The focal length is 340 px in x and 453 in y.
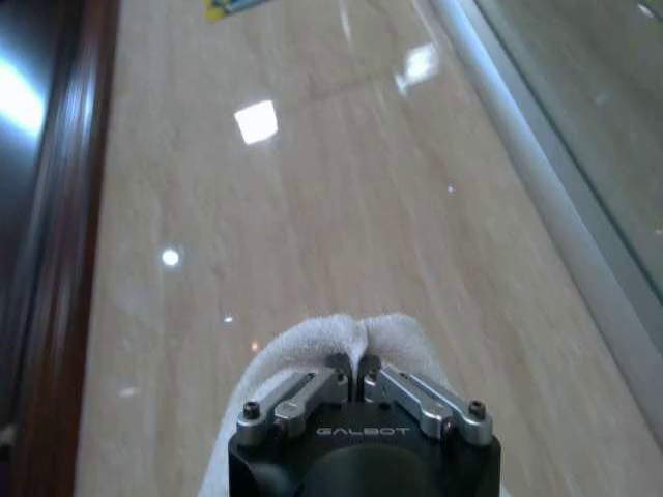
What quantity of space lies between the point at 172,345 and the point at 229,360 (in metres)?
0.055

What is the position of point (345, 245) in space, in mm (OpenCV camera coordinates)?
(9, -4, 311)

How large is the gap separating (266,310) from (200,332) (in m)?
0.060

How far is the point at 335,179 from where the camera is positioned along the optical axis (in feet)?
1.110

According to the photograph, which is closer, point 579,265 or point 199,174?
point 579,265

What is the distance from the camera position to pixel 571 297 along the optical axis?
0.917 ft

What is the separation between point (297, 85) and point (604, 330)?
34.3cm

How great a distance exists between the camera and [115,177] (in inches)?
14.35

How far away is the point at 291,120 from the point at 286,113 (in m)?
0.010

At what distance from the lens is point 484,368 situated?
0.266 m

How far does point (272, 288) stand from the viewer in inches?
11.93

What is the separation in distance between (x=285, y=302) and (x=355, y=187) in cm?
10.9

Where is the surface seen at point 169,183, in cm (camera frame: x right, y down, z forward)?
(-17.6, -5.4, 35.5)

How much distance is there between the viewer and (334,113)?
369 mm

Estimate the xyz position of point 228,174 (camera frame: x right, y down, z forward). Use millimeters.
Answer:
(-112, -61, 352)

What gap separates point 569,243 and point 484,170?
8.7cm

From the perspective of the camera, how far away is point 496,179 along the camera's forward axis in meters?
0.322

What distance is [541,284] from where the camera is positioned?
28.5 cm

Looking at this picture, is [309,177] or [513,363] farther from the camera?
[309,177]

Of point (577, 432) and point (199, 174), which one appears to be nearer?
point (577, 432)

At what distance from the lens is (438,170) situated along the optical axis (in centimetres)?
33.2
